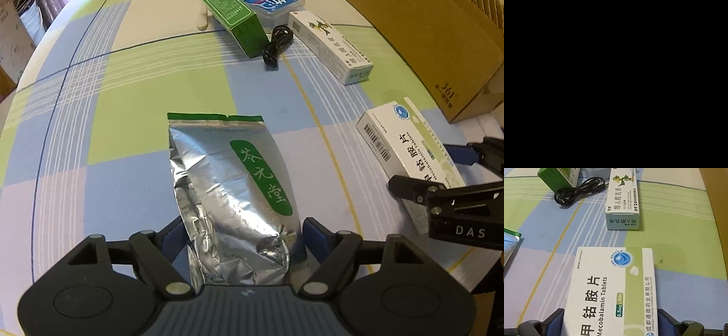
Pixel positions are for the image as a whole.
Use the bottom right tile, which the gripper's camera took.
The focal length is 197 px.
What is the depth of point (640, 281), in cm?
14.3
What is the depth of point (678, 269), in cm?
19.5
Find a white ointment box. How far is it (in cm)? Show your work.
Location: (623, 197)
Edges: (606, 198), (638, 198)
Size in pixels = 638 - 606 = 32 px
Physical size ~ 3.9 cm
Depth = focal length * physical size / size in pixels = 197 * 3.9 / 32 = 24.0 cm
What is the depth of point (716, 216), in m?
0.233
